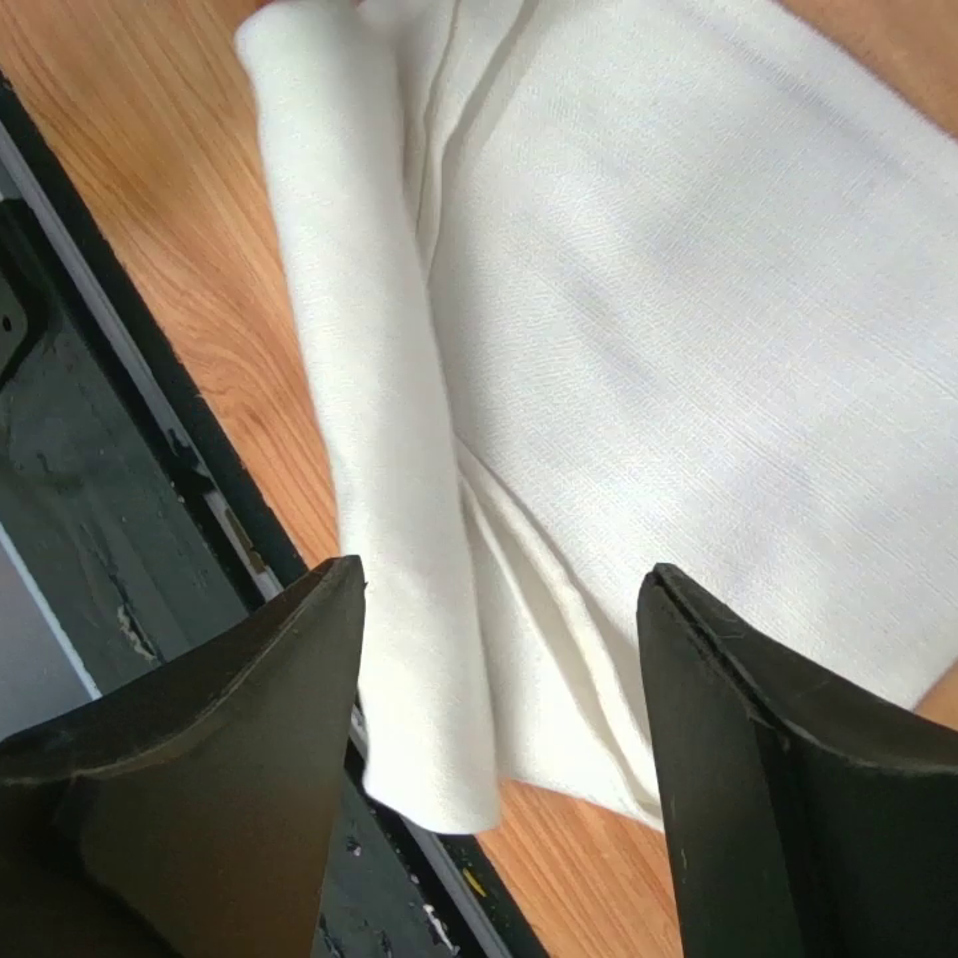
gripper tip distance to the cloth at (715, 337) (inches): 3.9
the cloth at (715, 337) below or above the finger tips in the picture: above
